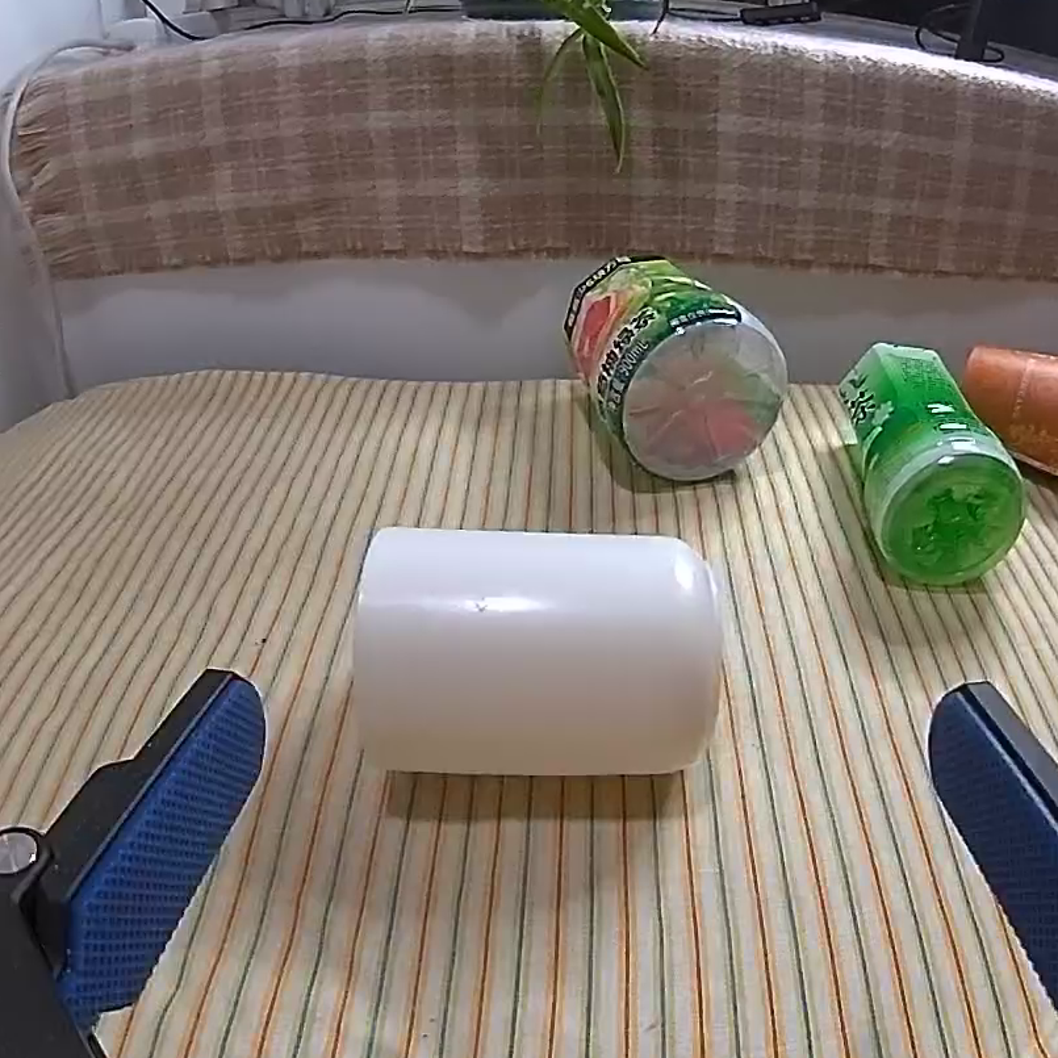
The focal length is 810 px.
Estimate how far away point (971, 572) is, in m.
0.305
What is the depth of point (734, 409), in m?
0.353
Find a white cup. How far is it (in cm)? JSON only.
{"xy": [538, 653], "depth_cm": 20.2}
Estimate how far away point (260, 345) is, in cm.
47.6
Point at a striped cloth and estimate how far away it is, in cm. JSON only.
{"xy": [456, 1006], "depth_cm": 17.0}
